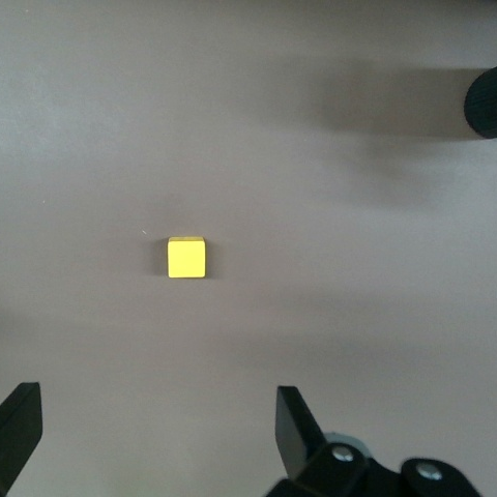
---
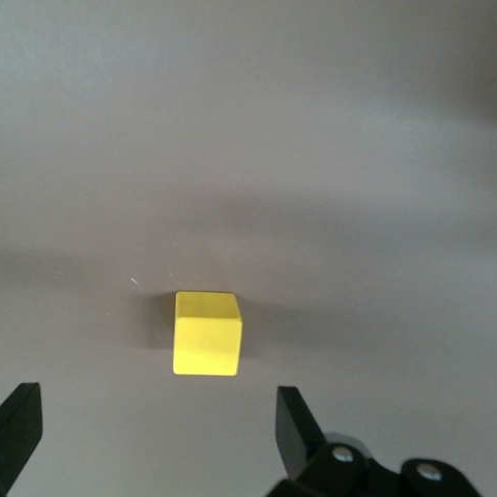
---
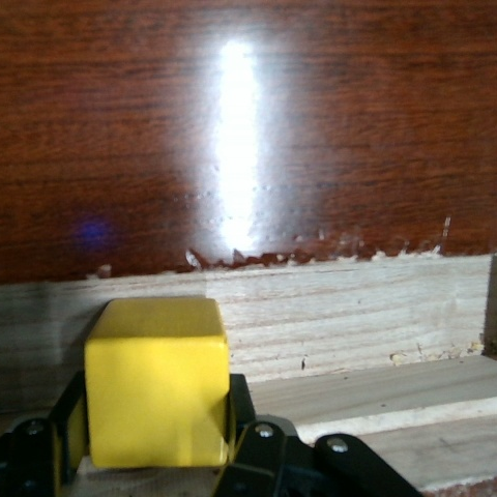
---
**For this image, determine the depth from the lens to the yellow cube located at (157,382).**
about 13.6 centimetres

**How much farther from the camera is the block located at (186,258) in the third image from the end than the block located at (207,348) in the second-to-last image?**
23.9 centimetres

